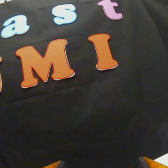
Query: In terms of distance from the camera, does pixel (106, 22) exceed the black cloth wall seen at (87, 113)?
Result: Yes.
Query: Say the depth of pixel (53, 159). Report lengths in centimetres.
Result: About 107 cm.
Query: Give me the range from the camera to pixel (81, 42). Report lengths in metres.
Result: About 1.20 m.
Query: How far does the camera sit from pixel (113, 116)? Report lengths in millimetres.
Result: About 1108 mm.
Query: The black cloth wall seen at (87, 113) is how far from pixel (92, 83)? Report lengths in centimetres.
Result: About 26 cm.
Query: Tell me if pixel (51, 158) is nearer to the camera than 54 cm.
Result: No.
